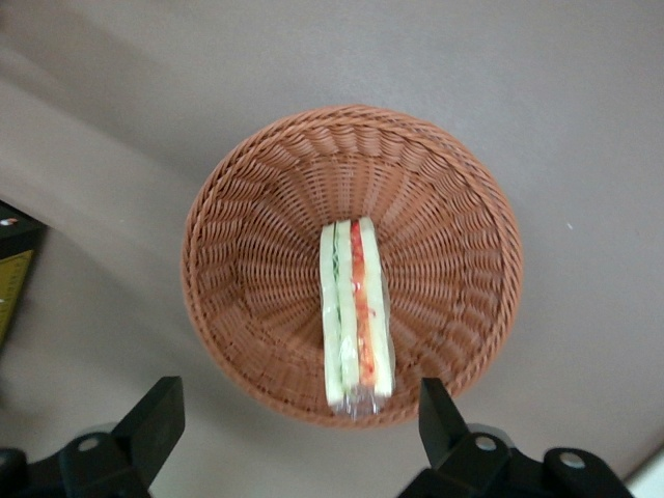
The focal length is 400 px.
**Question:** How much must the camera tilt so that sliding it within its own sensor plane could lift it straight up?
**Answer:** 74°

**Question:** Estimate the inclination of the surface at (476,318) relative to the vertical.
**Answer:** 30°

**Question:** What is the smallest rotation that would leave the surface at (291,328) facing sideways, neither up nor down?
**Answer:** 88°

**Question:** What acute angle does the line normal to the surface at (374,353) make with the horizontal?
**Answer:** 51°

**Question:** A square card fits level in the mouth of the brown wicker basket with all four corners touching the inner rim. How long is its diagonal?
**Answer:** 0.272 metres

